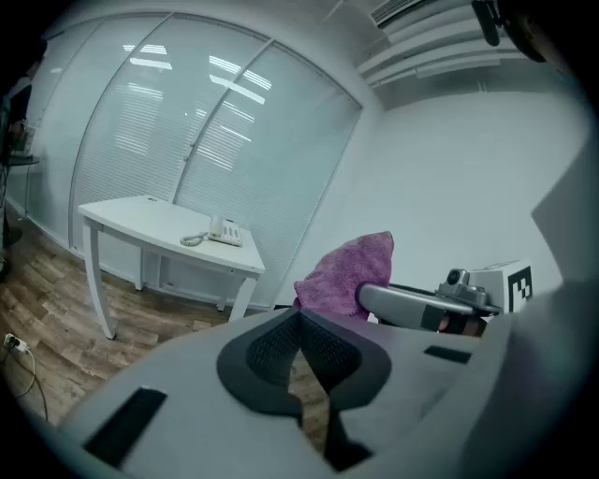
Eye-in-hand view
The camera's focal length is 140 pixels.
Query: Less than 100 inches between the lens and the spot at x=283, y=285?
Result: Yep.
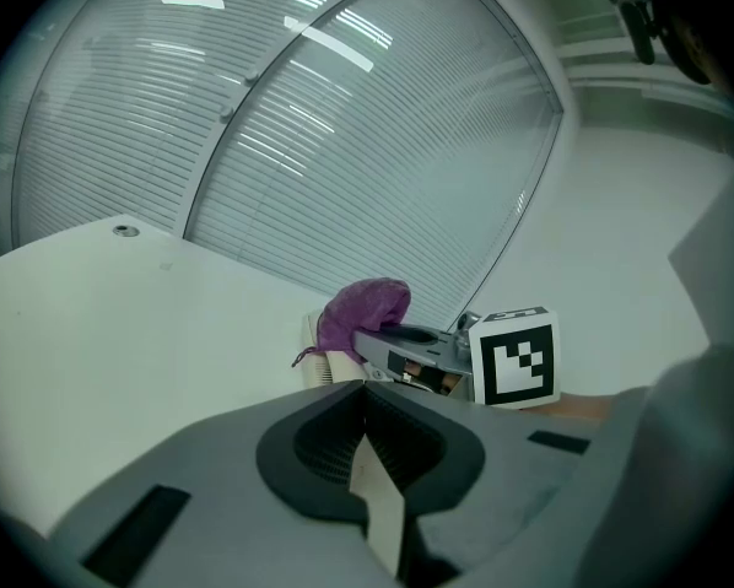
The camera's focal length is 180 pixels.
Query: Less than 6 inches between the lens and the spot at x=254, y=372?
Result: Nope.
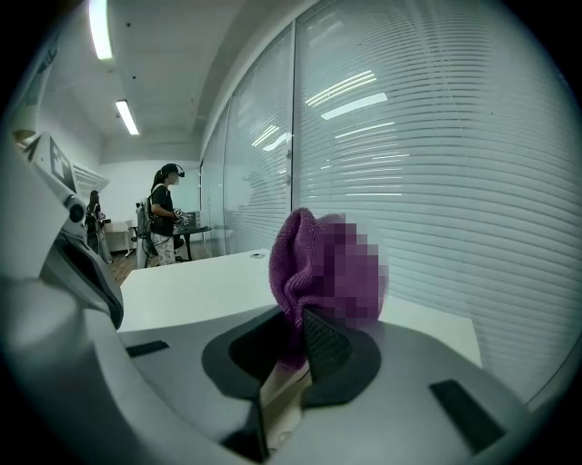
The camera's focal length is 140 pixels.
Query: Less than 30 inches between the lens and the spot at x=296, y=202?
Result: Yep.
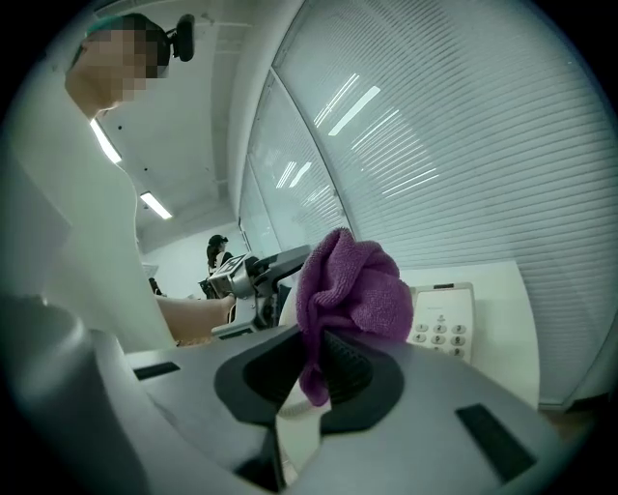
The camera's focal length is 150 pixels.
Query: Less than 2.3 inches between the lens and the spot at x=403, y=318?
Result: Nope.
